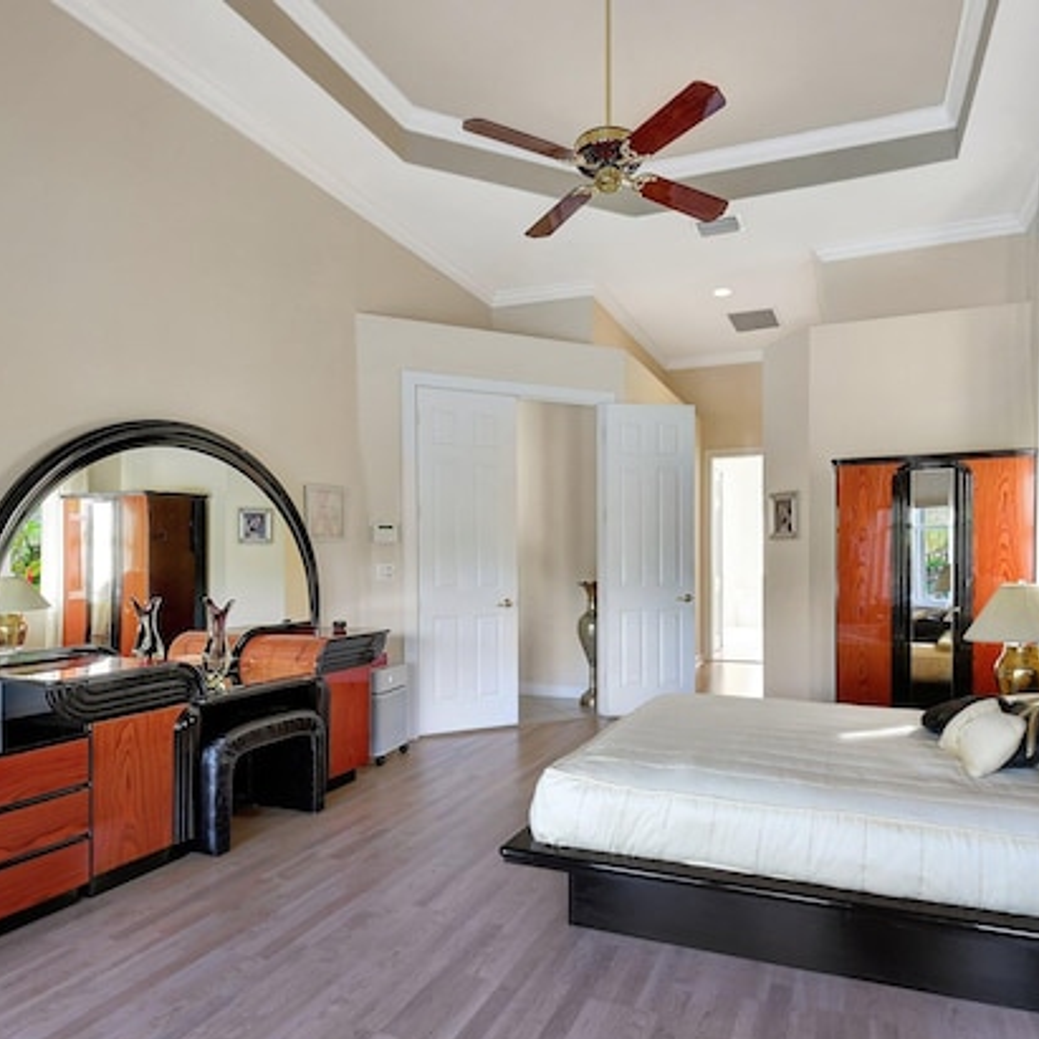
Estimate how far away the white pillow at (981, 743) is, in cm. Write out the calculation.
Endpoints: (964, 772), (1020, 715)
True span ≈ 25.3 cm
Apparent span = √((1020 - 964)² + (772 - 715)²) = 80 px
Focal length ≈ 740 px
Depth = focal length × true span / apparent span = 740 × 25.3 / 80 = 234.0 cm
